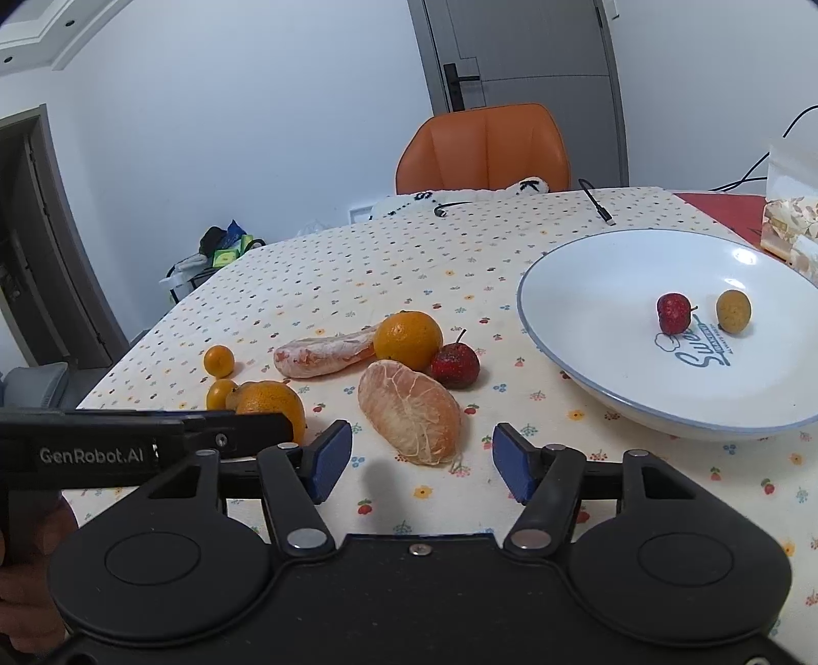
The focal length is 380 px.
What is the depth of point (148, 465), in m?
0.087
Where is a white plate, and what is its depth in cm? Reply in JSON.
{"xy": [586, 301], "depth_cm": 23.1}
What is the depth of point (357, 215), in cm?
179.3
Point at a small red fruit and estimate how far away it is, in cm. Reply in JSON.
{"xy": [674, 308], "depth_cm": 18.5}
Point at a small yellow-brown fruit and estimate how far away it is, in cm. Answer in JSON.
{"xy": [734, 310], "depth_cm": 17.1}
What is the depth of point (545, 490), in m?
0.072
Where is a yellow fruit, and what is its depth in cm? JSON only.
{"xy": [410, 338], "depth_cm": 20.9}
